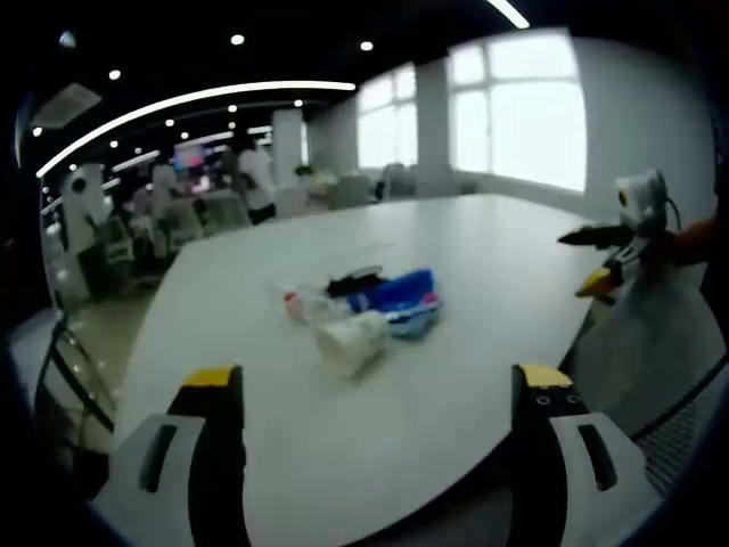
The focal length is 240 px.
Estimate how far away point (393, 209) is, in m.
1.231
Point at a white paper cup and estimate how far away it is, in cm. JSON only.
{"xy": [350, 342], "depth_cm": 27.4}
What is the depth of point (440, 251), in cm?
68.7
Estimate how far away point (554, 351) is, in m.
0.287
